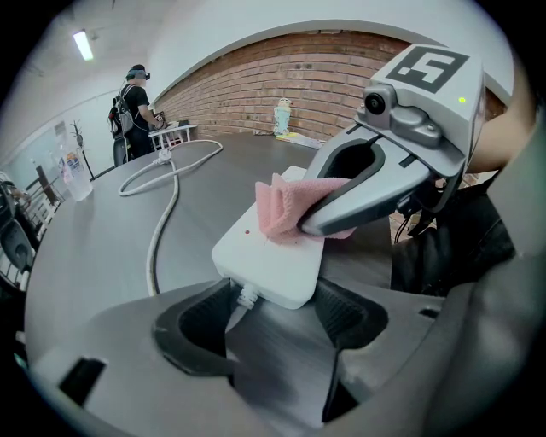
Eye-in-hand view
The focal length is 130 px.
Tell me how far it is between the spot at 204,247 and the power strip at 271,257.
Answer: Close to 7.9 centimetres.
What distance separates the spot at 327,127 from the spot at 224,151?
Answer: Somewhere around 60.1 centimetres.
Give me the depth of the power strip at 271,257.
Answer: I'd estimate 9.6 centimetres.
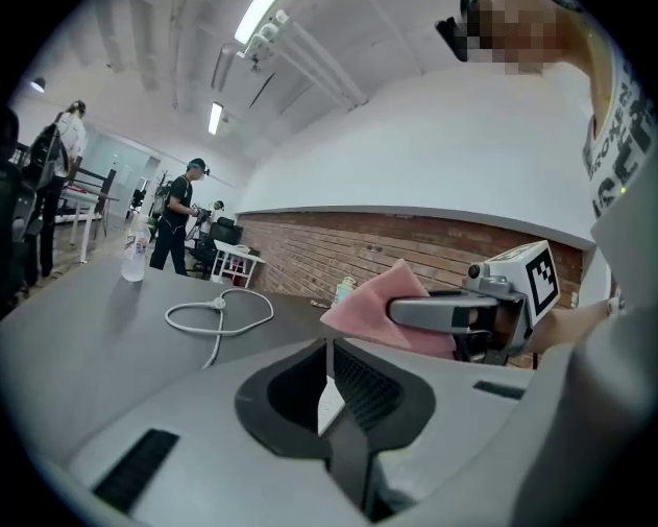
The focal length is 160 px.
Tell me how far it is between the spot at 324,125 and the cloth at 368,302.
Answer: Close to 248.5 centimetres.
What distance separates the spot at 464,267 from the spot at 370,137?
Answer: Somewhere around 120.0 centimetres.
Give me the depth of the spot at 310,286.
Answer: I'd estimate 128.7 centimetres.
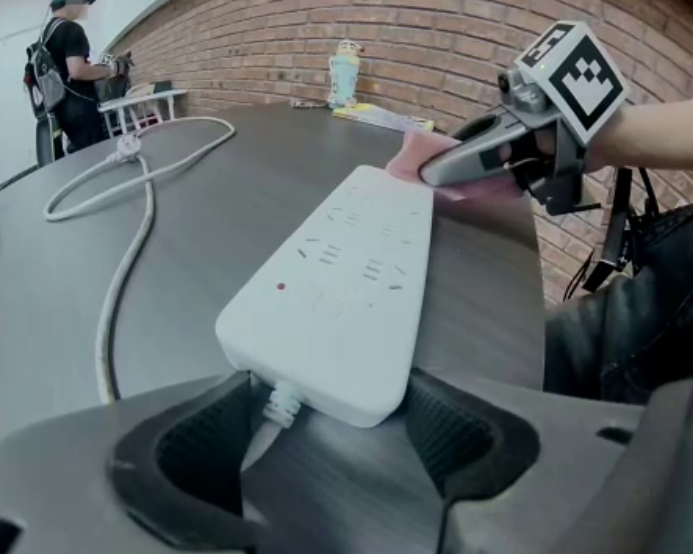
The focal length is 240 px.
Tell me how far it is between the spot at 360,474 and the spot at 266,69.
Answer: Close to 130.8 centimetres.
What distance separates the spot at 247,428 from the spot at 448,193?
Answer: Somewhere around 24.6 centimetres.
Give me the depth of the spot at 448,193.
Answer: I'd estimate 21.9 centimetres.
